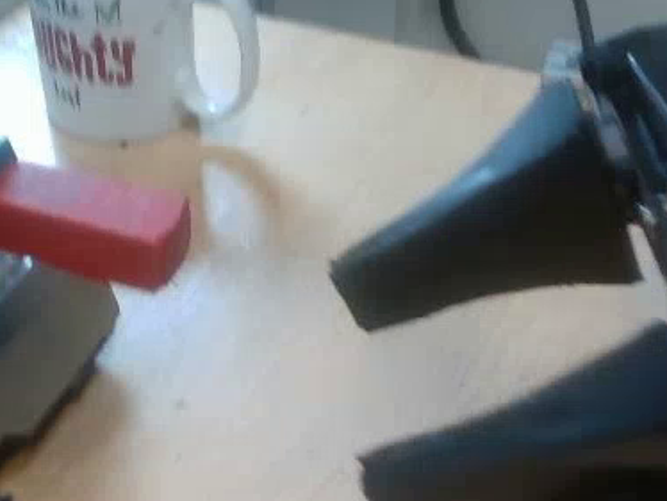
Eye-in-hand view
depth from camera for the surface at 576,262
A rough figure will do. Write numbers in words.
Twenty-six centimetres.

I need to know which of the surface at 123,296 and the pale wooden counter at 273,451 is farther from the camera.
The surface at 123,296.

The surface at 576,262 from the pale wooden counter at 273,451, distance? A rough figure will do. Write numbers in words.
Eighteen centimetres.

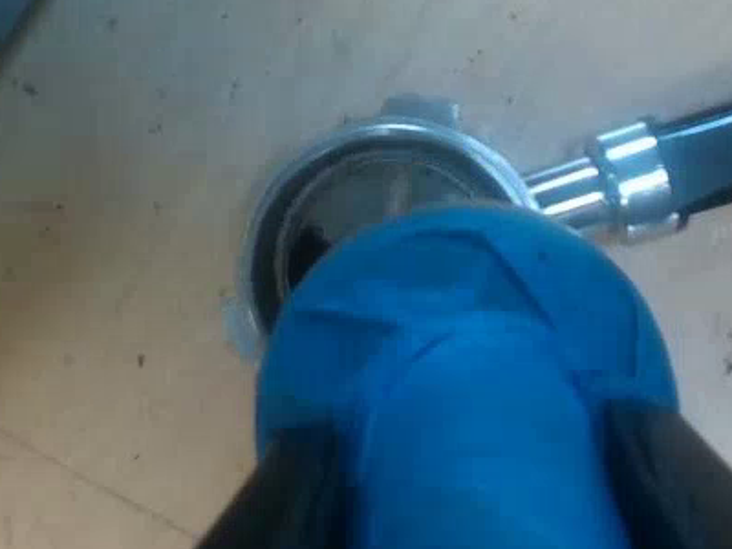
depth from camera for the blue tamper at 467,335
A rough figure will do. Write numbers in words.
Twelve centimetres.

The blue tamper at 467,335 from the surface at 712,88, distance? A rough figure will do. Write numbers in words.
Sixteen centimetres.

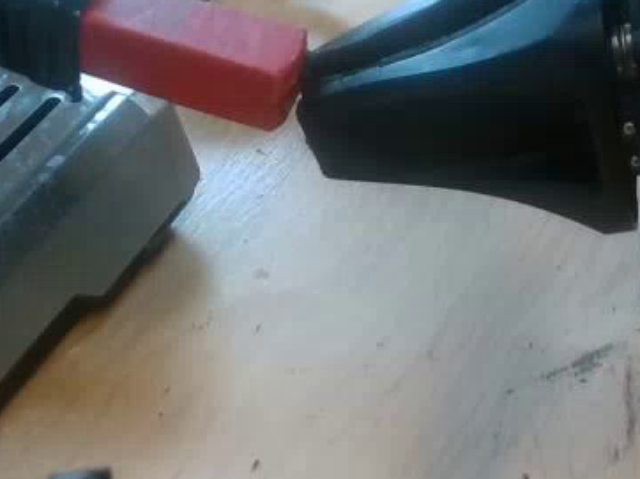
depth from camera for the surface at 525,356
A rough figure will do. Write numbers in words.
Thirty-seven centimetres.

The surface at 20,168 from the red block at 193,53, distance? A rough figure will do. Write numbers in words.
Thirteen centimetres.

